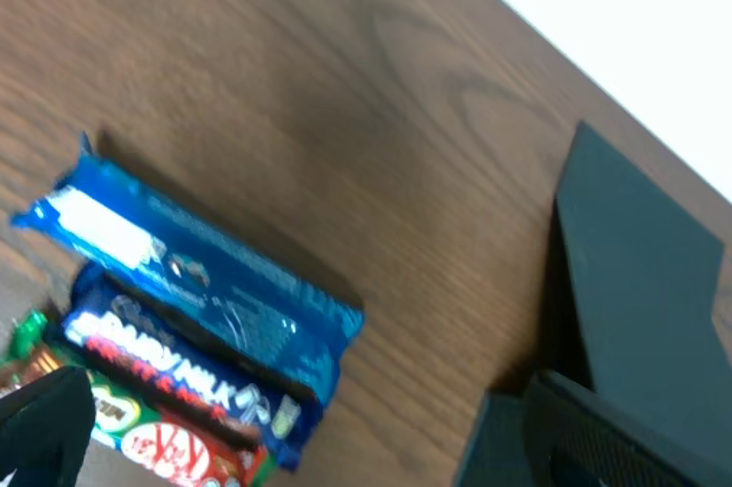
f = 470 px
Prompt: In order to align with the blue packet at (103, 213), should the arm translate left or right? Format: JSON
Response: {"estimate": "left"}

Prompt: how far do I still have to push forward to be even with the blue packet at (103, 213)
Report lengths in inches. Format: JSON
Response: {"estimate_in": 4.5}

